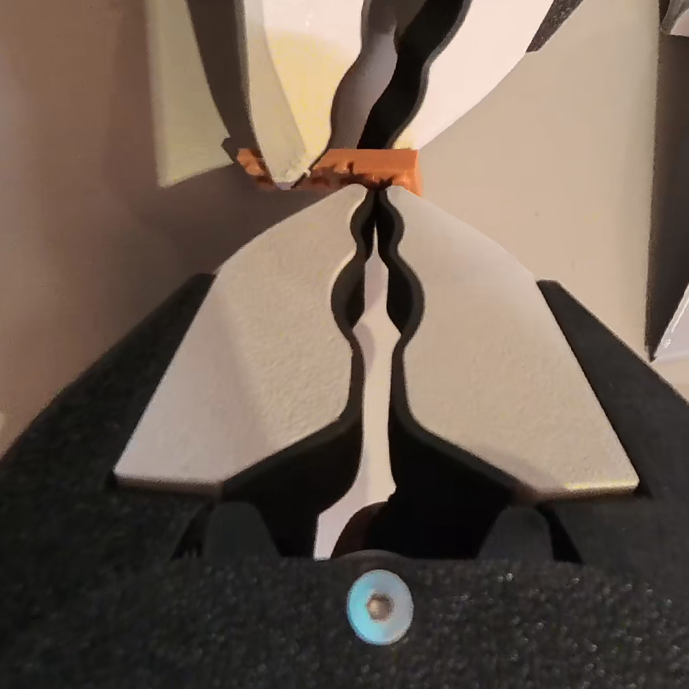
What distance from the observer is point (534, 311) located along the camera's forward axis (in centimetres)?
8.8

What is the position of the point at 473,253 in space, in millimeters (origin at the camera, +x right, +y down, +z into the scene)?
(25, -18, 100)

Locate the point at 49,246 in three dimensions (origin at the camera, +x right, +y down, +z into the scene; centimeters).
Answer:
(-7.9, -2.9, 15.3)

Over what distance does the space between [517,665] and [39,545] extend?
0.048 meters

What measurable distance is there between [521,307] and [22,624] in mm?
72

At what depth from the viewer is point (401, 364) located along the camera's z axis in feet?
0.271

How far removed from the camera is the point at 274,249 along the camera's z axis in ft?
0.331

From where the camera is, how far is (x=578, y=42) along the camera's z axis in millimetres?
189

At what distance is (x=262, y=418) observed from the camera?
76mm

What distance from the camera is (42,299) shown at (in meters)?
0.156

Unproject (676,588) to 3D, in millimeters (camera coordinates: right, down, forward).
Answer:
(34, 23, 60)

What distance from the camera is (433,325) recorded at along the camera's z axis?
87mm

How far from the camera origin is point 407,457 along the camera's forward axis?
0.257ft

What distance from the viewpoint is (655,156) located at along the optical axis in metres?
0.214
